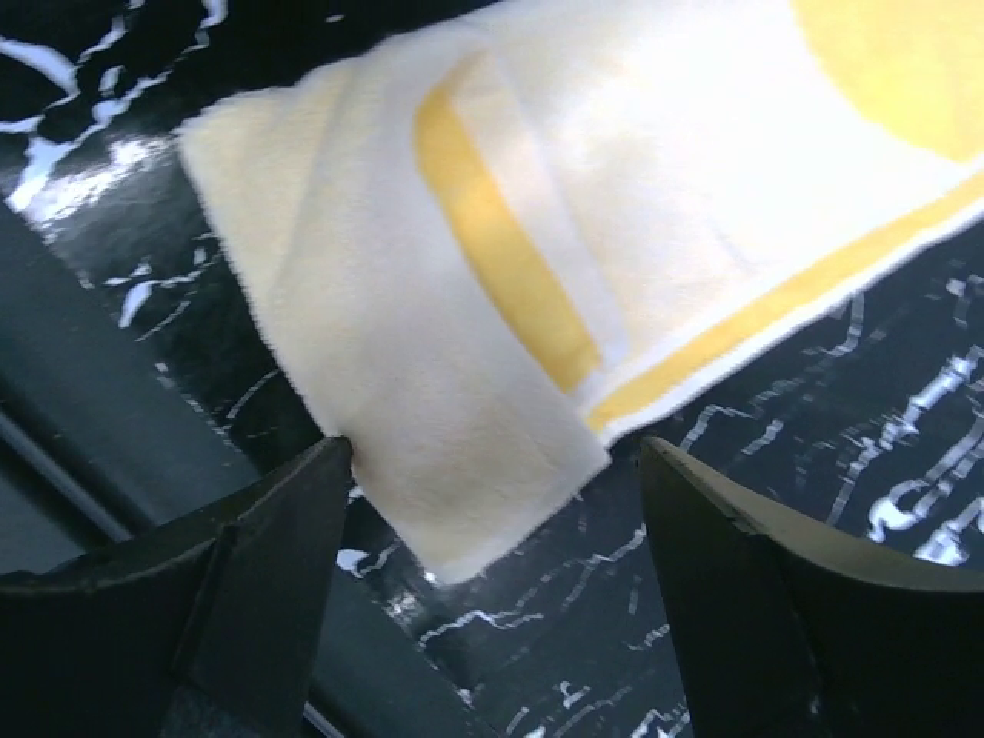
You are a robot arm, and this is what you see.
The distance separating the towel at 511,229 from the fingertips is 6.1 cm.
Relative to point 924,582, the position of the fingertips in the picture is higher.
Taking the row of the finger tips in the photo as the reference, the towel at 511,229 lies above it.
